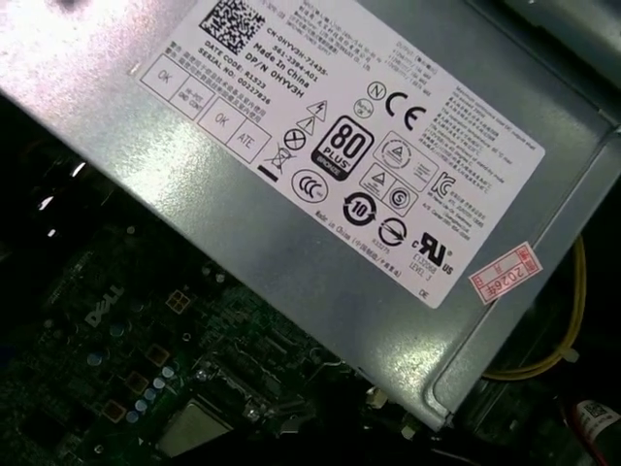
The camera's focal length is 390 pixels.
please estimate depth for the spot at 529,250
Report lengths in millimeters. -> The spot at 529,250 is at a depth of 81 millimeters.
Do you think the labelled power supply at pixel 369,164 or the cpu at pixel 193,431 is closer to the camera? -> In the comparison between the labelled power supply at pixel 369,164 and the cpu at pixel 193,431, the closer to the camera is the labelled power supply.
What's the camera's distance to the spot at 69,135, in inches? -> The camera sees the spot at 69,135 at a depth of 3.0 inches.
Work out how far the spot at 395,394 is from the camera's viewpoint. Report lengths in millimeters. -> In this image, the depth of the spot at 395,394 is roughly 78 millimeters.
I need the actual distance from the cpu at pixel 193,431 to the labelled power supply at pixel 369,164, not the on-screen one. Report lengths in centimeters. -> As the crow flies, the cpu at pixel 193,431 to the labelled power supply at pixel 369,164 is 18.9 centimeters.
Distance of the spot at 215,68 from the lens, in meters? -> The z-distance from the camera to the spot at 215,68 is 0.079 meters.
